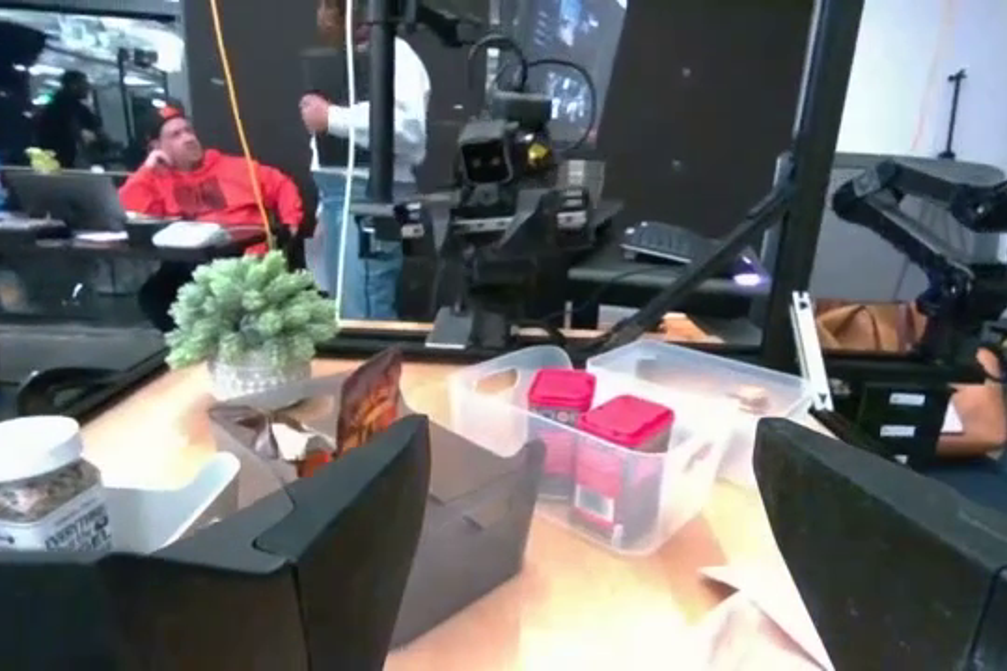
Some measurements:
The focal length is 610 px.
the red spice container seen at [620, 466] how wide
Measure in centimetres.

5.5 cm

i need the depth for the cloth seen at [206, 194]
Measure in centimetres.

246.6 cm

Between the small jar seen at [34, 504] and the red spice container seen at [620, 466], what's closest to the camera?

the small jar

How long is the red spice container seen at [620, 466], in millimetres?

101 mm

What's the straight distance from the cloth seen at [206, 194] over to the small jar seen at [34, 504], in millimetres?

2538 mm

